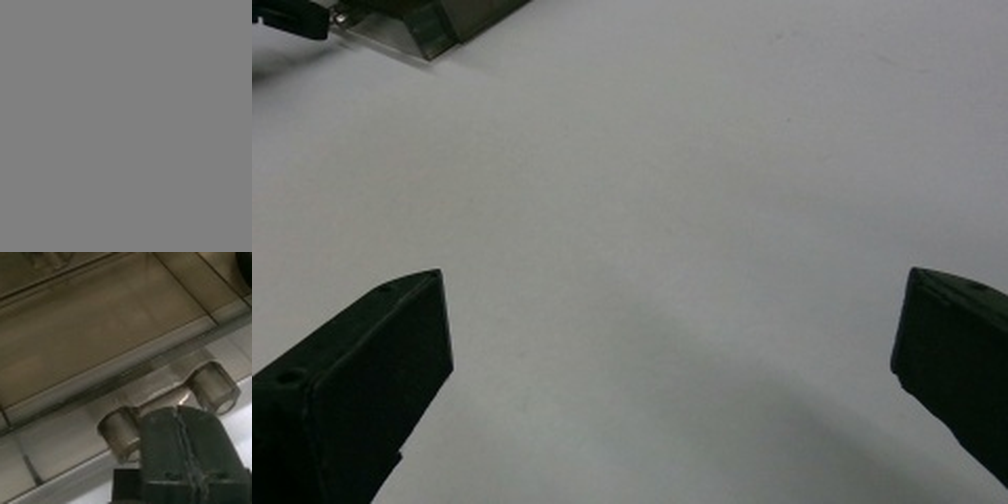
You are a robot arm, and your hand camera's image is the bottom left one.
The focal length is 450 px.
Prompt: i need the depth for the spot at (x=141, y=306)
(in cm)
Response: Somewhere near 15.4 cm.

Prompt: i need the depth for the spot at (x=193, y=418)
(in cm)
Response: Somewhere near 9.2 cm.

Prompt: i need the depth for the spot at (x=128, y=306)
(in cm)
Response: Somewhere near 15.4 cm.

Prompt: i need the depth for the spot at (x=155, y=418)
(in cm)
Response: Somewhere near 9.2 cm.

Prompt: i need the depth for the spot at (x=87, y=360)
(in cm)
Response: Somewhere near 14.1 cm.

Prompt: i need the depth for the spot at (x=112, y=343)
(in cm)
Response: Somewhere near 14.5 cm.

